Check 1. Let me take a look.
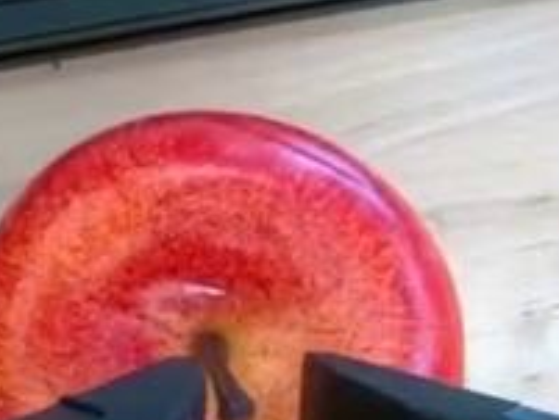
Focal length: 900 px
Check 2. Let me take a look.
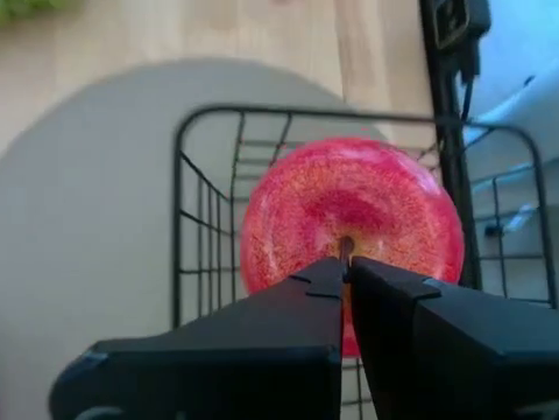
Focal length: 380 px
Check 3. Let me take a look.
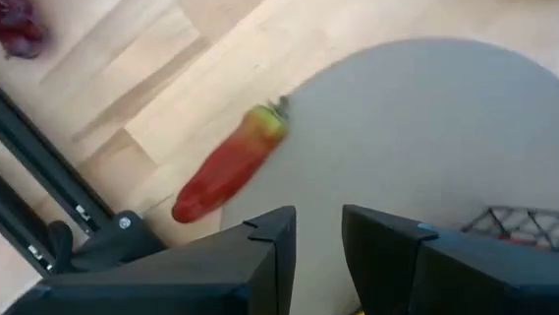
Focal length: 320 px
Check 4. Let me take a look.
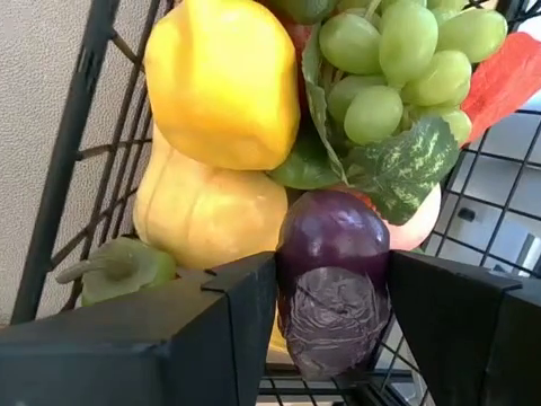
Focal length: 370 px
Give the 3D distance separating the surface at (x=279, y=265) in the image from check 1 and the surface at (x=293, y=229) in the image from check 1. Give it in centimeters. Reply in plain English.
Straight-line distance, the surface at (x=279, y=265) in the image from check 1 to the surface at (x=293, y=229) in the image from check 1: 0.6 centimeters.
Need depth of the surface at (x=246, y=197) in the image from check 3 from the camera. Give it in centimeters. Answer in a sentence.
Seen from the camera, the surface at (x=246, y=197) in the image from check 3 lies at a depth of 28.7 centimeters.
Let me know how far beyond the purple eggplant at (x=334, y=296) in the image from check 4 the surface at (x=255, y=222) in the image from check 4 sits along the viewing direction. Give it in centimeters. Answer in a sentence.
Subtracting the depth of the purple eggplant at (x=334, y=296) in the image from check 4 from that of the surface at (x=255, y=222) in the image from check 4 gives 5.8 centimeters.
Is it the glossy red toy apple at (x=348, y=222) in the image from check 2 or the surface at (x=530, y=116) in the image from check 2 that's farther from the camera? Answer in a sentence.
Between the glossy red toy apple at (x=348, y=222) in the image from check 2 and the surface at (x=530, y=116) in the image from check 2, the one lying at greater depth is the surface at (x=530, y=116) in the image from check 2.
